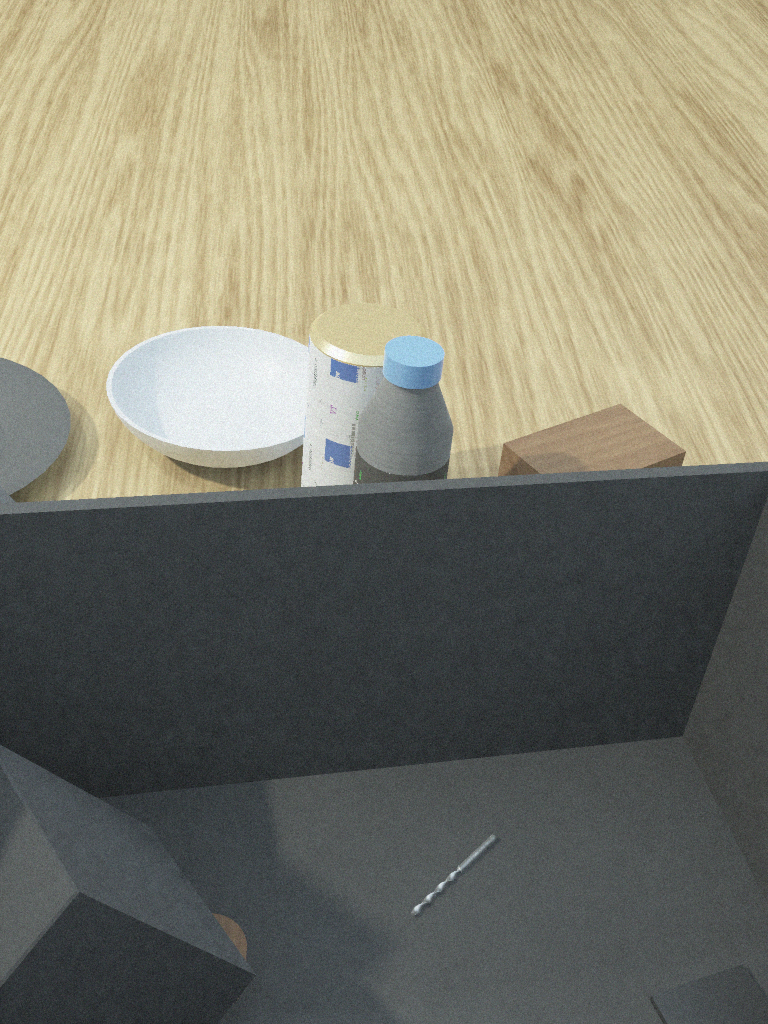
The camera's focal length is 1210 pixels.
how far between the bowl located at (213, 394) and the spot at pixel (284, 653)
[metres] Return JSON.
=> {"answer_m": 0.338}
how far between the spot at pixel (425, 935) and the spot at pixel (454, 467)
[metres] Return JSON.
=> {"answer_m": 0.342}
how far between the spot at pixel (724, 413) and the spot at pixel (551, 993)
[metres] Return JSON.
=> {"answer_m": 0.486}
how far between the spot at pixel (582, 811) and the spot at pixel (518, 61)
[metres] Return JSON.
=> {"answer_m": 1.110}
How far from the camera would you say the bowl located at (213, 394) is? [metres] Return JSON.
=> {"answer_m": 0.814}
